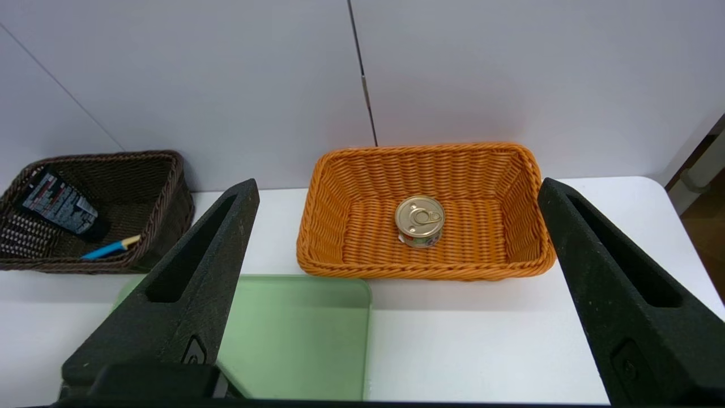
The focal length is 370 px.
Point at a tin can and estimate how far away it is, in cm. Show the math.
Position in the image: (419, 213)
Edges: (420, 195), (420, 247)
Size in pixels = 247 − 195 = 52 px
Real size ≈ 7.2 cm
Depth = focal length × real size / size in pixels = 370 × 7.2 / 52 = 51.2 cm
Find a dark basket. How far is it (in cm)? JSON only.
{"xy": [132, 183], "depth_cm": 61.5}
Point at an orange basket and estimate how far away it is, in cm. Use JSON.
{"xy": [482, 177], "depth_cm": 52.0}
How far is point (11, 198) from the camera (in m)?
0.572
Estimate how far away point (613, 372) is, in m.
0.080
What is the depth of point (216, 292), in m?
0.087
